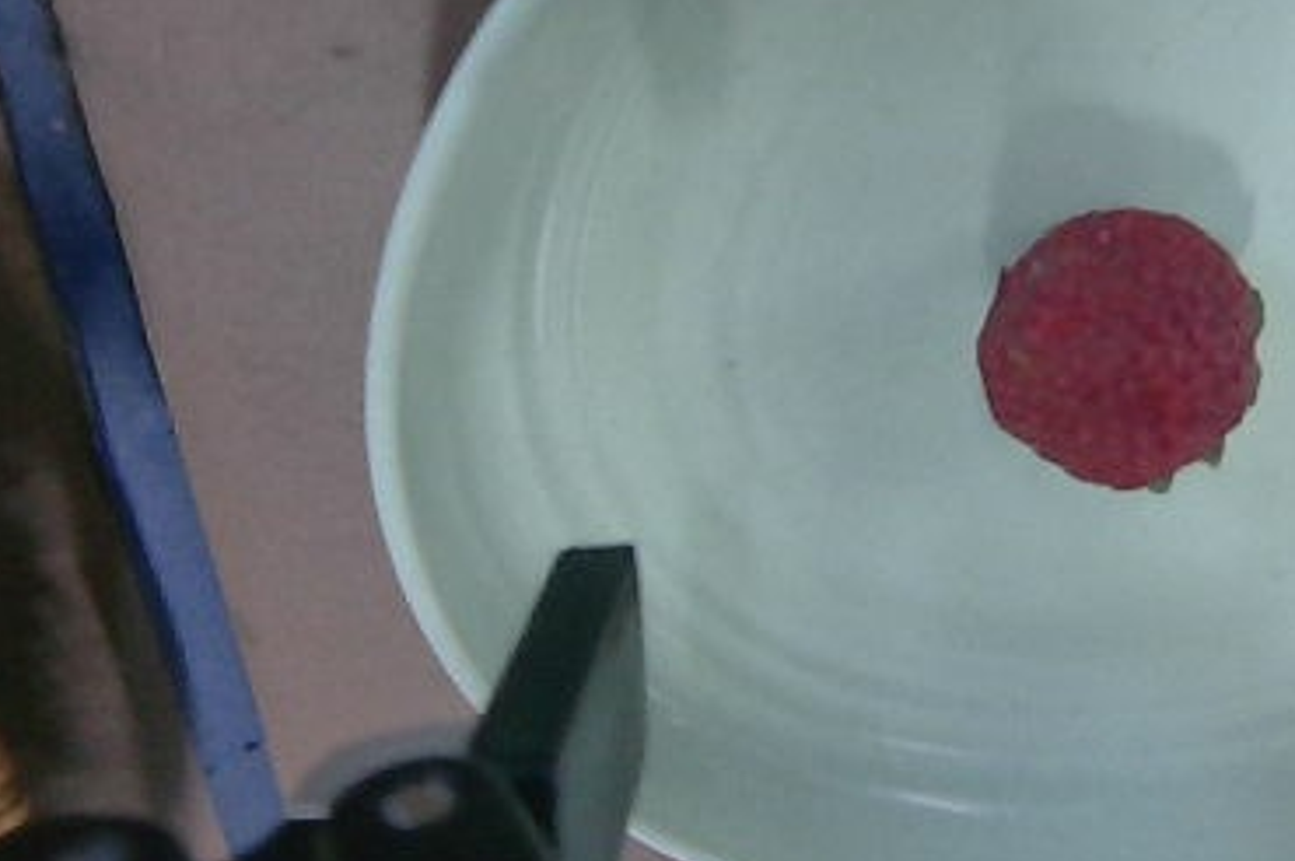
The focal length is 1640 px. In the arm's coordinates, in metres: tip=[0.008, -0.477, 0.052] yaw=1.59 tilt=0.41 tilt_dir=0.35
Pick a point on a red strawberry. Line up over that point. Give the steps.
Red strawberry: at (1121, 323)
Where the gripper would land: (944, 328)
Gap right in the image ≈ 0.019 m
Gap up in the image ≈ 0.004 m
Image right, in the arm's axes = (cos(yaw), sin(yaw)) = (cos(1.59), sin(1.59)) = (-0.019, 1.000)
Image up, in the arm's axes = (-sin(yaw), cos(yaw)) = (-1.000, -0.019)
Move = gap right × image right + gap up × image up = 0.019 × (-0.019, 1.000) + 0.004 × (-1.000, -0.019) = (-0.004, 0.019) m
Goal = tip + move = (0.008, -0.477) + (-0.004, 0.019) = (0.004, -0.458) m
Length of the move = √((-0.004)² + 0.019²) = 0.019 m
Lined up before the move (within 0.02 m)? 0.019 < 0.02, so yes
